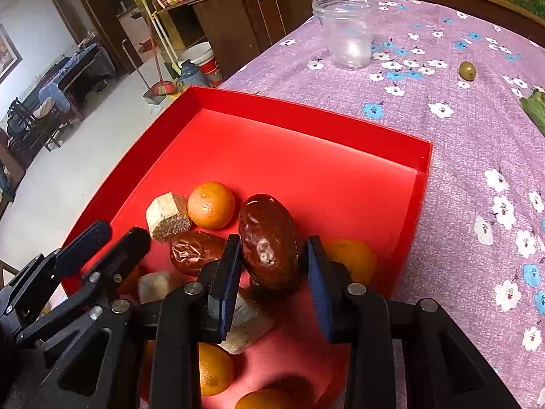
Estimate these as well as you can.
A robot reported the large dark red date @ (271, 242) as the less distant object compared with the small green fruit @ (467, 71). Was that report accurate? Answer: yes
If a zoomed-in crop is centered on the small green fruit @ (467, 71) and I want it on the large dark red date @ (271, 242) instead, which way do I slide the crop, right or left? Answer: left
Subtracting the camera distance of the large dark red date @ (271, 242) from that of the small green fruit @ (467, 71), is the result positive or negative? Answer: positive
